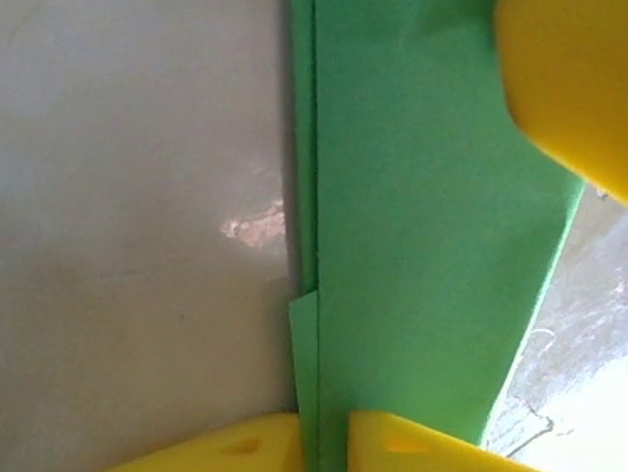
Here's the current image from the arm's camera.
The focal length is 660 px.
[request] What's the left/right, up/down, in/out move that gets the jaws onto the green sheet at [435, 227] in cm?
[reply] right 1.5 cm, then up 3.0 cm, then forward 0.9 cm
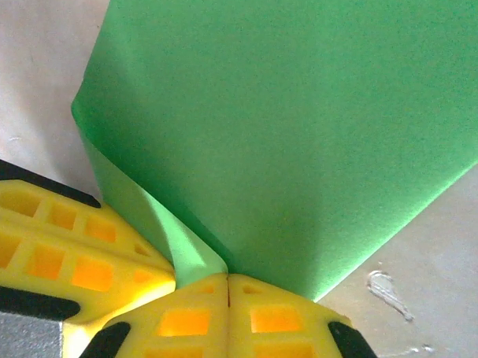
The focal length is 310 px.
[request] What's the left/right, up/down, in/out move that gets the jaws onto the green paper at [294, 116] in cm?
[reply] right 1.5 cm, then up 5.3 cm, then forward 0.2 cm
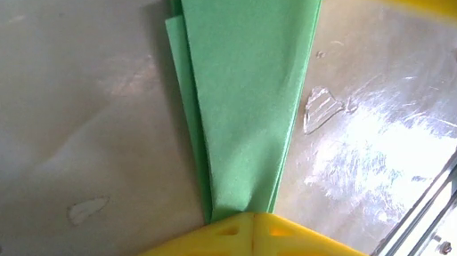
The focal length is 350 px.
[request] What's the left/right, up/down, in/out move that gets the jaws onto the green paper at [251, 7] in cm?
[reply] left 0.0 cm, then up 5.8 cm, then forward 0.2 cm
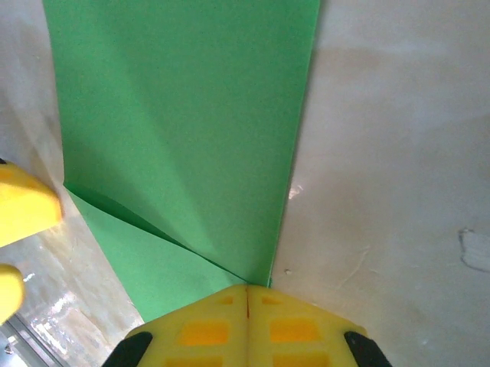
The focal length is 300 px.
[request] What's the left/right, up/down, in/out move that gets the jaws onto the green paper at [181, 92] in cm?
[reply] left 1.8 cm, then up 6.0 cm, then forward 1.6 cm
